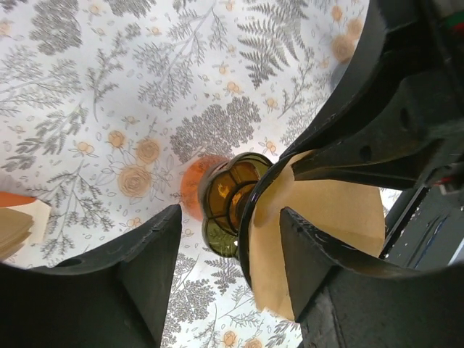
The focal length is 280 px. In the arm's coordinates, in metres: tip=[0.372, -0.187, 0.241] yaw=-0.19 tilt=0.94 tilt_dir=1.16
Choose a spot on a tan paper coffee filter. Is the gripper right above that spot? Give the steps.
Tan paper coffee filter: at (345, 209)
Going straight down, the gripper lands at: (200, 204)
Gap right in the image ≈ 0.080 m
Gap up in the image ≈ 0.001 m
Image right, in the arm's axes = (cos(yaw), sin(yaw)) = (cos(-0.19), sin(-0.19)) = (0.982, -0.189)
Image up, in the arm's axes = (-sin(yaw), cos(yaw)) = (0.189, 0.982)
Move = gap right × image right + gap up × image up = 0.080 × (0.982, -0.189) + 0.001 × (0.189, 0.982) = (0.079, -0.014) m
Target = tip + move = (0.372, -0.187) + (0.079, -0.014) = (0.451, -0.201) m
Distance to move = √(0.079² + (-0.014)²) = 0.080 m
Lined up (within 0.02 m)? 0.080 ≥ 0.02, so no
